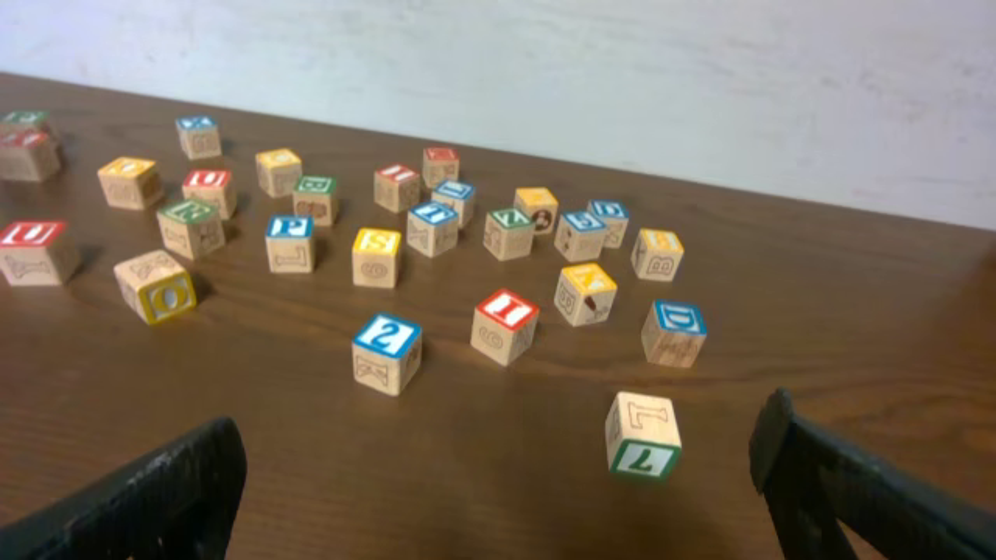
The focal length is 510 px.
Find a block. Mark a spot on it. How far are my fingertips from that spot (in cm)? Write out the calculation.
Where the fingertips would meet: pixel (492, 463), depth: about 9.5 cm
Block: pixel (389, 339), depth: about 27.9 cm
Forward = object depth - fingertip depth = 27.9 - 9.5 = 18.4 cm
Right of the fingertips: about -5.7 cm
Down from the fingertips: about -0.1 cm
Total distance = sqrt(forward^2 + right^2 + down^2) = sqrt(18.4^2 + (-5.7)^2 + (-0.1)^2) = 19.3 cm
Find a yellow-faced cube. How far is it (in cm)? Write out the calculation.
Pixel: (153, 279)
Edge pixels: (145, 255), (168, 318)
Size in the image = sqrt((168 - 145)^2 + (318 - 255)^2) = 67 px
True size: about 4.1 cm
Distance from the camera = focal length * true size / size in the image = 510 * 4.1 / 67 = 31.2 cm
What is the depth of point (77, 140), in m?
0.491
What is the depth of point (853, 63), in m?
0.505
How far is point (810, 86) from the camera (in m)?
0.522
